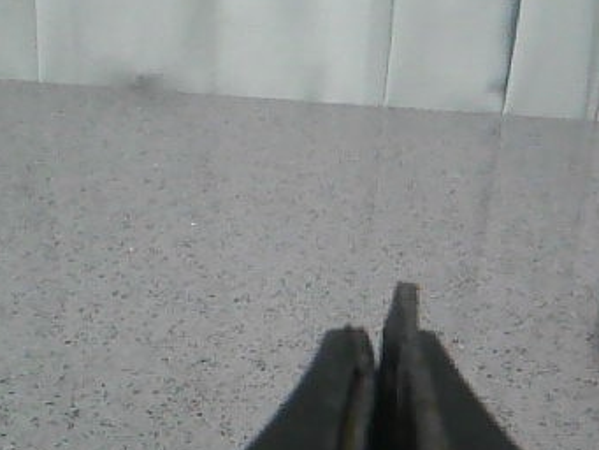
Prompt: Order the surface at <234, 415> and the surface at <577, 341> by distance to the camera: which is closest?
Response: The surface at <234, 415>

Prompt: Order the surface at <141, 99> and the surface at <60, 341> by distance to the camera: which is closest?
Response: The surface at <60, 341>

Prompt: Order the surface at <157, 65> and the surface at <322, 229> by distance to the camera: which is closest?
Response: The surface at <322, 229>

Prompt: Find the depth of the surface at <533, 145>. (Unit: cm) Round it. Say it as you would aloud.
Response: Seventy-four centimetres

